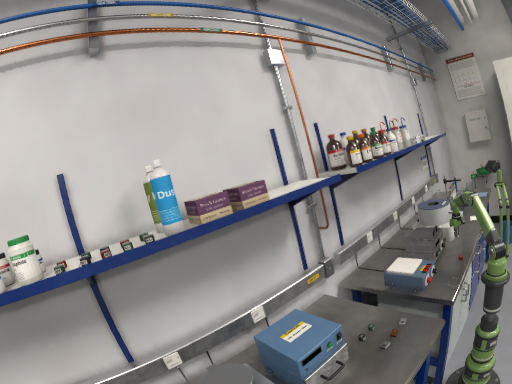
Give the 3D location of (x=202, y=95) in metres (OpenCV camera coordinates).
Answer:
(-0.241, -0.435, 1.132)

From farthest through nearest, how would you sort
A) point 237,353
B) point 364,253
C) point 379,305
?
point 364,253
point 379,305
point 237,353

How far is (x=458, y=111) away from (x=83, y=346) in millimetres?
4898

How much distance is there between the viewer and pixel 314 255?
4.816 feet

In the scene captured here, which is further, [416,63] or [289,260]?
[416,63]

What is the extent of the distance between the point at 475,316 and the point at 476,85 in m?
3.245

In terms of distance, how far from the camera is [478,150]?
308.5 cm

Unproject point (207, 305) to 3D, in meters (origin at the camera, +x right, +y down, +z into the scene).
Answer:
(-0.211, 0.494, 1.077)

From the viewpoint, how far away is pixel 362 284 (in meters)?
1.455

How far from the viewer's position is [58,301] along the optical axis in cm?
72.9

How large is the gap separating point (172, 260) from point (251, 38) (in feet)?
3.971

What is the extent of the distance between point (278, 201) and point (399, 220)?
162.2 centimetres

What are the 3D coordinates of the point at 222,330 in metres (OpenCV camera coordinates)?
(-0.146, 0.605, 1.052)

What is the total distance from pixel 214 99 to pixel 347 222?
1.123 m

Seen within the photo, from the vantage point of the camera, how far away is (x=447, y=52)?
3005 mm

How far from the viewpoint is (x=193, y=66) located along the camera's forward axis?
1.111 metres

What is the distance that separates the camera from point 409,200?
2187mm

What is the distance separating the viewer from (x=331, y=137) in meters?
1.452

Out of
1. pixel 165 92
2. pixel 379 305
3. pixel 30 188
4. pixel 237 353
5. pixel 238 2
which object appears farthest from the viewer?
pixel 379 305

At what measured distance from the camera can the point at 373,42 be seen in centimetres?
221.1

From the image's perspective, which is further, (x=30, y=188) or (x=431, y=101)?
(x=431, y=101)

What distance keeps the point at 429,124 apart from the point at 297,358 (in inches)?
133.54

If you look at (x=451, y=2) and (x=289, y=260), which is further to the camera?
(x=451, y=2)
